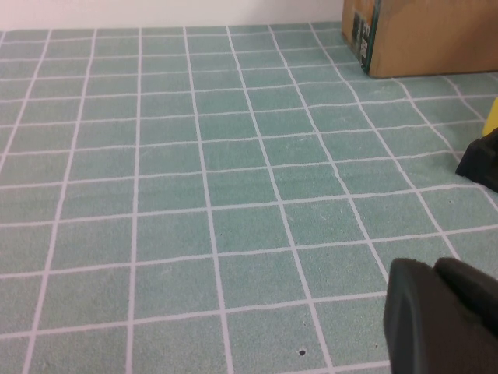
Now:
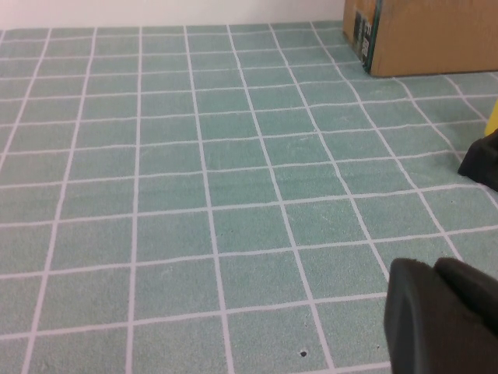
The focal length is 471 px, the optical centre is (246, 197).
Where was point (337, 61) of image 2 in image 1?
[336, 61]
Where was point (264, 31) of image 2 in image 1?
[264, 32]
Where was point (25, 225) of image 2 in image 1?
[25, 225]
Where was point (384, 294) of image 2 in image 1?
[382, 293]
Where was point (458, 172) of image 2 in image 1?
[456, 172]
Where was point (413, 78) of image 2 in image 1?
[412, 78]
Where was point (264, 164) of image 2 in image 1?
[264, 164]
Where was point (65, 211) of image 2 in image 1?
[65, 211]
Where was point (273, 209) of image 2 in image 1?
[272, 209]
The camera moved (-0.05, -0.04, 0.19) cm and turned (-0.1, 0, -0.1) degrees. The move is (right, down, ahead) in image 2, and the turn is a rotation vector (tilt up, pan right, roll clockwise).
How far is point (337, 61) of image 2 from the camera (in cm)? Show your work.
Match in image 1: (336, 61)
Lens distortion: small
With the camera's turn undone = (336, 61) rotated by (0.1, 0, 0.1) degrees = (336, 60)
Parallax in x = 336 - 337 = -1 px, too small to triangulate
Depth ~ 49.4 cm
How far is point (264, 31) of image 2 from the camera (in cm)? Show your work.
Match in image 1: (264, 32)
Lens distortion: small
With the camera's turn undone = (264, 32) rotated by (0.1, 0, 0.1) degrees = (264, 31)
Parallax in x = 264 - 264 = 0 px, too small to triangulate
Depth ~ 54.7 cm
